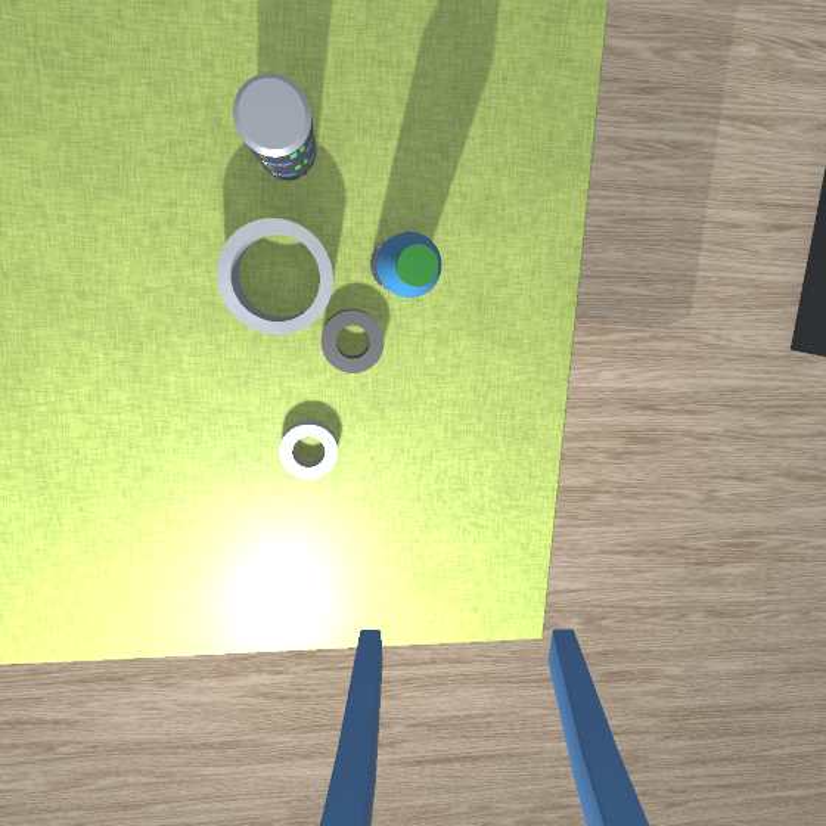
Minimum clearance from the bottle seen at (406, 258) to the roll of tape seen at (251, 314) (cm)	3.6
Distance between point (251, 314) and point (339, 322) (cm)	8.3
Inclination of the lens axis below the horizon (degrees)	74
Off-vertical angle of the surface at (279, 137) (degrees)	90
